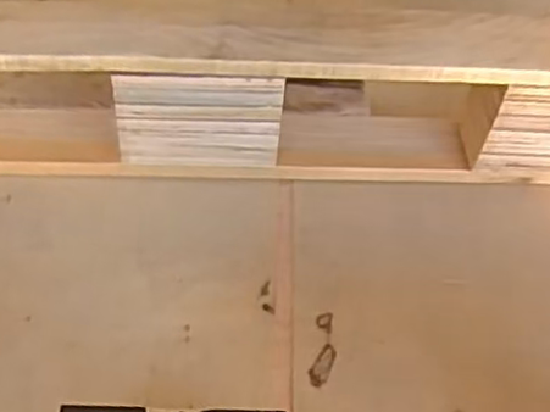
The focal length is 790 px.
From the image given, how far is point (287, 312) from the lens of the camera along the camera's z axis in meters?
0.546

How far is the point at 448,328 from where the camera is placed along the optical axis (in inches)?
21.64

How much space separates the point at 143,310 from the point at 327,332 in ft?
0.417

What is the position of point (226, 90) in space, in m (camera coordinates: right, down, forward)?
(-0.034, -0.077, 0.540)

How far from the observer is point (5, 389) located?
0.493 m

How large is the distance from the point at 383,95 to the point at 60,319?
0.316m

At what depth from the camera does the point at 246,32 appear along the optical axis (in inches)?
21.24

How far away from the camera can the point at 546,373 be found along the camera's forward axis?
53.5 centimetres

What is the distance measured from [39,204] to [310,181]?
209mm

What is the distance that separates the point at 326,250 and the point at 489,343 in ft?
0.428

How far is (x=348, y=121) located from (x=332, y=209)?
3.27 inches

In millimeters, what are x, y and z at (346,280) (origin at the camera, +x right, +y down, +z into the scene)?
(51, 54, 567)

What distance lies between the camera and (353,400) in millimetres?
510

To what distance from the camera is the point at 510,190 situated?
63.1cm

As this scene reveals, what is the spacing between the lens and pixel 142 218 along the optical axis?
58.1 cm

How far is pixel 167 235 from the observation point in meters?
0.576

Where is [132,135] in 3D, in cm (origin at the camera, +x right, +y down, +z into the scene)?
(-10.5, -5.1, 57.6)

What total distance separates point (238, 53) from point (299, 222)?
141mm
